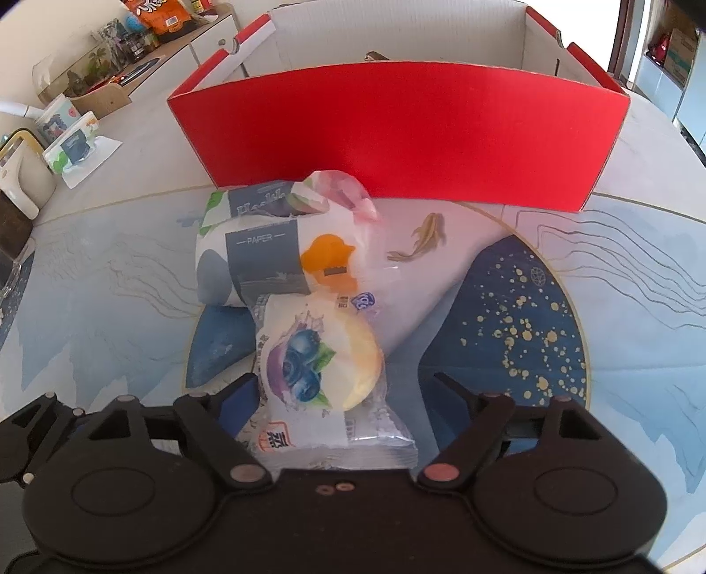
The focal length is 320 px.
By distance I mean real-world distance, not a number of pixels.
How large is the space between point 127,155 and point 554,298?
20.54 inches

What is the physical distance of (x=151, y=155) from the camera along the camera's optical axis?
33.7cm

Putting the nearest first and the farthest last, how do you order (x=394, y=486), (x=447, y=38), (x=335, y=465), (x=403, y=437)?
(x=394, y=486) → (x=403, y=437) → (x=335, y=465) → (x=447, y=38)

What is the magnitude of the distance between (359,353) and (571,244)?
17.1 centimetres

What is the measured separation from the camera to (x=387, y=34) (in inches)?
10.38

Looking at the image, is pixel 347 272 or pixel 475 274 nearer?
pixel 347 272

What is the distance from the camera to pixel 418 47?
0.273 metres

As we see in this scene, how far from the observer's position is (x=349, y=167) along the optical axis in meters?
0.205

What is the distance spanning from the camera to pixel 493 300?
0.183 metres

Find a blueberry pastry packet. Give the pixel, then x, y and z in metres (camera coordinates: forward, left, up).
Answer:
(322, 367), at (0.137, 0.010, -0.028)

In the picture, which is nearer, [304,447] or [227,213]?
[304,447]

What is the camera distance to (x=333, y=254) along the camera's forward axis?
0.168 m

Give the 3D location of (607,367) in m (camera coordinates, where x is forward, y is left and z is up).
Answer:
(0.150, -0.159, -0.040)

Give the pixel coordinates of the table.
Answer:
[640, 309]

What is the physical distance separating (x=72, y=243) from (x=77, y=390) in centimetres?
20.7

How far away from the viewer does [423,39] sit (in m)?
0.263

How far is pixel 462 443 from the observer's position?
6.7 cm

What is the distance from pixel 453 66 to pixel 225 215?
0.152m

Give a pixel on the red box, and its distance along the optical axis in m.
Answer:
(397, 133), 0.172 m

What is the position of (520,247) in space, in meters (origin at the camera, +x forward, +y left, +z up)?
(0.195, -0.116, 0.036)
